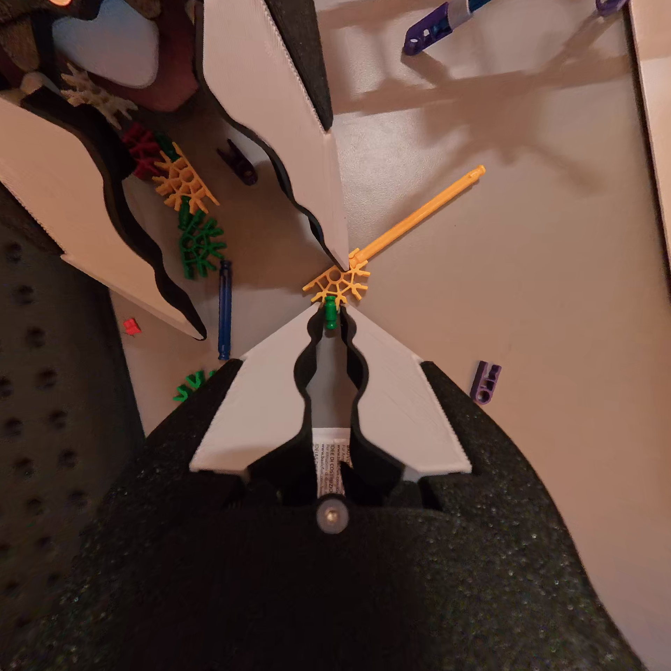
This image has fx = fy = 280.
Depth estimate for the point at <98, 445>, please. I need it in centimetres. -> 14.8 cm
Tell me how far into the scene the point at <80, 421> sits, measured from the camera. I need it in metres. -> 0.146 m
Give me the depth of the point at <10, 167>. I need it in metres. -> 0.076 m
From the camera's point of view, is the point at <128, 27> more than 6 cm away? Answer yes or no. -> yes
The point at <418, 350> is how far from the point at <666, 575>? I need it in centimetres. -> 19.8 cm
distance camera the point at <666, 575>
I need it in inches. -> 6.5 in
